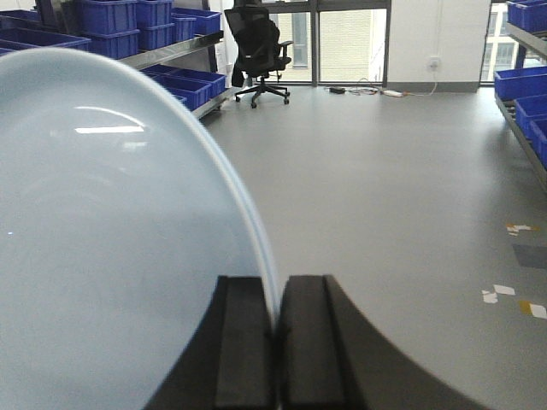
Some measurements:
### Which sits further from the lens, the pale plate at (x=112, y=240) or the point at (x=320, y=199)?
The point at (x=320, y=199).

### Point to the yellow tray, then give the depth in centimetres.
Not in view.

